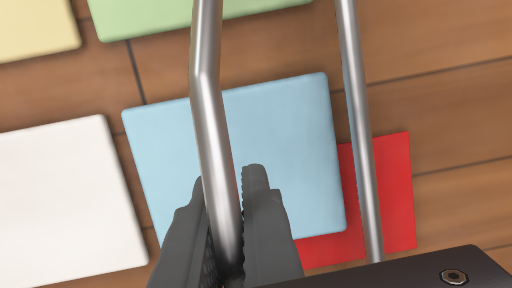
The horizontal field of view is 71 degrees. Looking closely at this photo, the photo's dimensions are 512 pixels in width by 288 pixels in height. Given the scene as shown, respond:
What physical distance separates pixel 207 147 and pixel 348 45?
0.105m

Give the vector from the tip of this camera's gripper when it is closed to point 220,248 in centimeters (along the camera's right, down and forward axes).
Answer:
(-0.1, 1.1, -6.6)

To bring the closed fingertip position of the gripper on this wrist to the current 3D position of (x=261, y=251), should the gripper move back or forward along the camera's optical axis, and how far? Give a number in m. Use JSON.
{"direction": "back", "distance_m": 0.082}

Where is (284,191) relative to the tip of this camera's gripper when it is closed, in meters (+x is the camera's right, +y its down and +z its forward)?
(0.030, 0.008, 0.052)

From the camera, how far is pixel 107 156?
228mm

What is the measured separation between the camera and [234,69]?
225mm

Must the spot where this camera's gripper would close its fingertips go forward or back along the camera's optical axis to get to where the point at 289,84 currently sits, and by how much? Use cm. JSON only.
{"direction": "forward", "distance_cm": 3.3}

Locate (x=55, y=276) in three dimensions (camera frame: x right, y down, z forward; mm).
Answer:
(-139, 92, 249)

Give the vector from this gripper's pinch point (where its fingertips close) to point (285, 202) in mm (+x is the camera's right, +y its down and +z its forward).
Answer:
(31, 15, 55)

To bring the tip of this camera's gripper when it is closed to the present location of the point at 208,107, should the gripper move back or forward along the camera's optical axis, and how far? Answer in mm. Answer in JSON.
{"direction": "back", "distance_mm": 59}

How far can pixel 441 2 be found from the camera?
0.725 ft

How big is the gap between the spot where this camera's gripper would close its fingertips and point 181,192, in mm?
65

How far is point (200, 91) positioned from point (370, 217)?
0.139 m

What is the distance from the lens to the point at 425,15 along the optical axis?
22.3cm

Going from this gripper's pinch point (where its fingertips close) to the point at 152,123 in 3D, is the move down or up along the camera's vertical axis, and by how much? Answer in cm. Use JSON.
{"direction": "up", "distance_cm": 3.6}

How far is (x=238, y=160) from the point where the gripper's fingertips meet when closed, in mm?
48

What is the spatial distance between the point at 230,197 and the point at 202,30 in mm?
61

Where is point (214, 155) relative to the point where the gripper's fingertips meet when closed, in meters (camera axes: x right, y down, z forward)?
(-0.003, -0.020, -0.062)

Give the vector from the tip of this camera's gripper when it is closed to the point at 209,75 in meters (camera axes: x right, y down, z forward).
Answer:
(-0.005, -0.048, -0.057)

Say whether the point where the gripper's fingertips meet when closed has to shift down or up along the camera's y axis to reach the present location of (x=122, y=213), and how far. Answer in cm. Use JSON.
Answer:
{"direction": "down", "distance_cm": 2.3}
